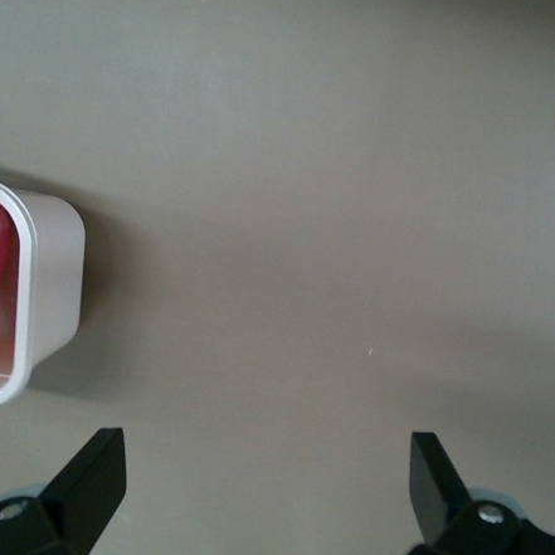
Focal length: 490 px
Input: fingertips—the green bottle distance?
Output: I'd need a view that shows the green bottle, and this one doesn't.
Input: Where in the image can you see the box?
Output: (50, 278)
